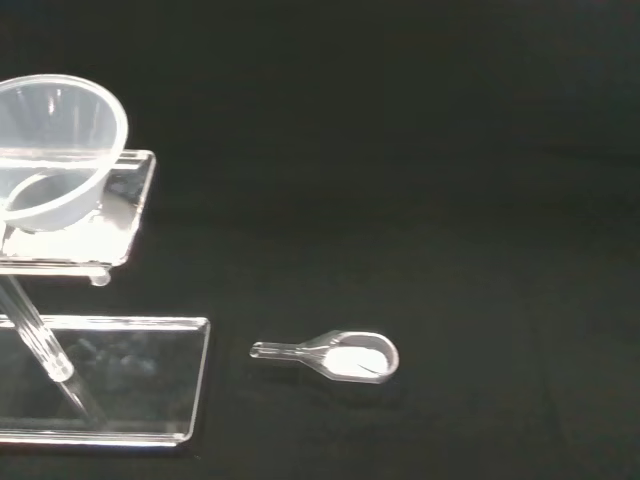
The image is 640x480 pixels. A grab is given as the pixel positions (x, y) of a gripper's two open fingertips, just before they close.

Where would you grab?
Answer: [[339, 372], [351, 328]]

